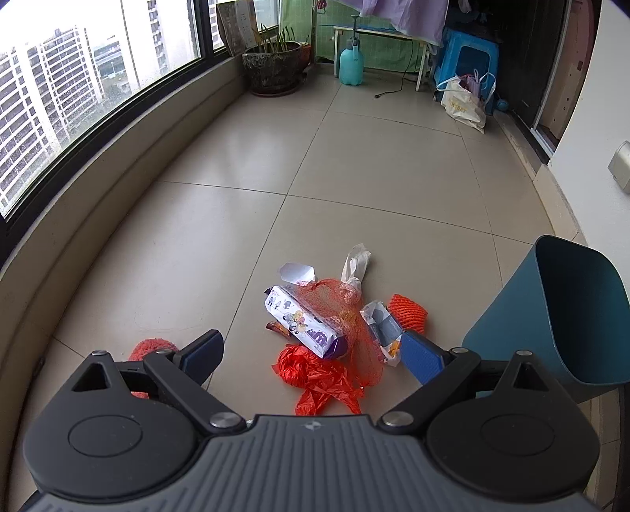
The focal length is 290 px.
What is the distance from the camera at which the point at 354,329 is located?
48.7 cm

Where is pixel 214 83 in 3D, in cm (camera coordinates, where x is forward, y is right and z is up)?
(105.1, -43.2, 76.5)

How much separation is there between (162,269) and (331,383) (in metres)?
0.47

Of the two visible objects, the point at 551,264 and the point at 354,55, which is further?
the point at 354,55

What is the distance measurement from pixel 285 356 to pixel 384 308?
0.650 feet

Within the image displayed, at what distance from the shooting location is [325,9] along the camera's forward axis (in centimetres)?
119.4

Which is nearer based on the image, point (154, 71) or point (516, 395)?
point (516, 395)

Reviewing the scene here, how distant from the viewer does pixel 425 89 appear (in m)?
1.39

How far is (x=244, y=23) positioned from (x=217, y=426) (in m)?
1.74

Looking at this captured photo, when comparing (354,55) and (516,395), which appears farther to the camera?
(354,55)

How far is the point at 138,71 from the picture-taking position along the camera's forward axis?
0.72 m

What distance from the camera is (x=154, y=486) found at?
35 millimetres

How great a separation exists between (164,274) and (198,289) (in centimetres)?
10.6

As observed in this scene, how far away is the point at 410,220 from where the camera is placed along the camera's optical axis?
0.75 meters

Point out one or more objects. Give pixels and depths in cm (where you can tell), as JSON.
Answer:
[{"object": "orange foam fruit net", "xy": [410, 313]}, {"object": "twisted white wrapper", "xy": [356, 264], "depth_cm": 62.0}, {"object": "tiled floor", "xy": [354, 189], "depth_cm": 82.0}]

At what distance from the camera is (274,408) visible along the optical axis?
47.4 cm

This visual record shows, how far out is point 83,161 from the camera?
579mm

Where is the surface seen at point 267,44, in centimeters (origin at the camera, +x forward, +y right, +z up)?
(124.8, -25.7, 115.3)
